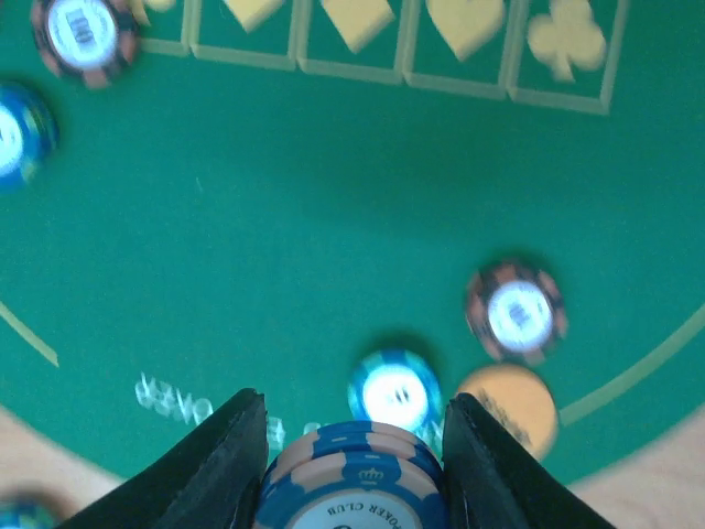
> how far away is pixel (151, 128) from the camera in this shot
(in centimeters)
approximately 18.3 centimeters
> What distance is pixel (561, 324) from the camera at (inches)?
approximately 7.2 inches
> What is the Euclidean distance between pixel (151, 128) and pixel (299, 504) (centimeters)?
approximately 16.6 centimeters
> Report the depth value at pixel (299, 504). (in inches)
approximately 3.0 inches
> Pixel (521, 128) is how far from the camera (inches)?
approximately 7.3 inches
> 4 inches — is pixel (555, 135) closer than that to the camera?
no
